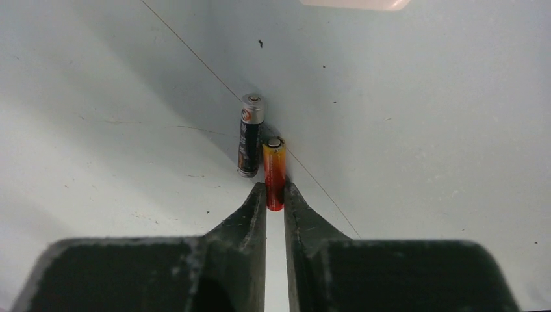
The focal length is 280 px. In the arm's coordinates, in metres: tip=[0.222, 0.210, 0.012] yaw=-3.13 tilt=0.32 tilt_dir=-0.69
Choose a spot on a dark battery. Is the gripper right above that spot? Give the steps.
Dark battery: pixel (253, 110)
Spot straight below the gripper: (277, 186)
Gap right in the picture ≈ -0.008 m
Gap up in the picture ≈ 0.050 m
Picture right, in the arm's axes = (cos(yaw), sin(yaw)) = (cos(-3.13), sin(-3.13)) = (-1.000, -0.012)
Picture up, in the arm's axes = (-sin(yaw), cos(yaw)) = (0.012, -1.000)
Move = gap right × picture right + gap up × picture up = -0.008 × (-1.000, -0.012) + 0.050 × (0.012, -1.000) = (0.009, -0.050) m
Target = tip + move = (0.222, 0.210) + (0.009, -0.050) = (0.231, 0.160) m
Length of the move = √(0.009² + (-0.050)²) = 0.051 m
Lined up (within 0.02 m)? 0.051 ≥ 0.02, so no
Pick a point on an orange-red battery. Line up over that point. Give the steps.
Orange-red battery: pixel (274, 145)
Spot straight below the gripper: (277, 186)
Gap right in the picture ≈ 0.000 m
Gap up in the picture ≈ 0.032 m
Picture right, in the arm's axes = (cos(yaw), sin(yaw)) = (cos(-3.13), sin(-3.13)) = (-1.000, -0.012)
Picture up, in the arm's axes = (-sin(yaw), cos(yaw)) = (0.012, -1.000)
Move = gap right × picture right + gap up × picture up = 0.000 × (-1.000, -0.012) + 0.032 × (0.012, -1.000) = (0.000, -0.032) m
Target = tip + move = (0.222, 0.210) + (0.000, -0.032) = (0.222, 0.178) m
Length of the move = √(0.000² + (-0.032)²) = 0.032 m
Lined up before the move (within 0.02 m)? 0.032 ≥ 0.02, so no
